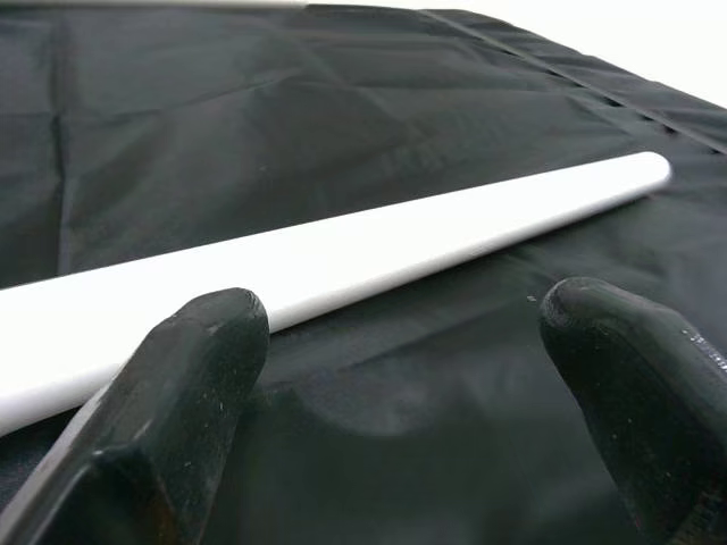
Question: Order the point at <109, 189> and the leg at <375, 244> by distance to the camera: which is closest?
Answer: The leg at <375, 244>, I think.

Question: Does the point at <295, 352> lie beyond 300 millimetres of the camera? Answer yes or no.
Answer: No.

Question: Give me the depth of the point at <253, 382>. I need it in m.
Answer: About 0.093 metres from the camera.

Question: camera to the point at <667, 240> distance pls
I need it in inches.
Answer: It's roughly 8.5 inches from the lens.

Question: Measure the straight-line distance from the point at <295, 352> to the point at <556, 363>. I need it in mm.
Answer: I get 72 millimetres.

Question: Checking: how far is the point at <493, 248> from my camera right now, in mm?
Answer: 175 millimetres or so.

